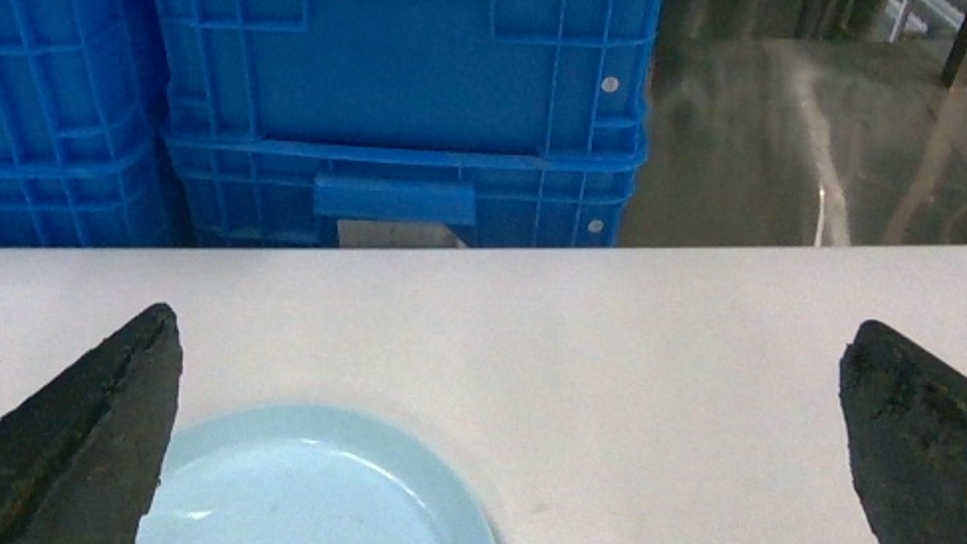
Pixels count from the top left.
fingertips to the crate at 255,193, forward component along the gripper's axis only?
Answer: around 0.364 m
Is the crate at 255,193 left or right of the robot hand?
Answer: left
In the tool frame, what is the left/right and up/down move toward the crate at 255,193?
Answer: left by 0.137 m / down by 0.215 m
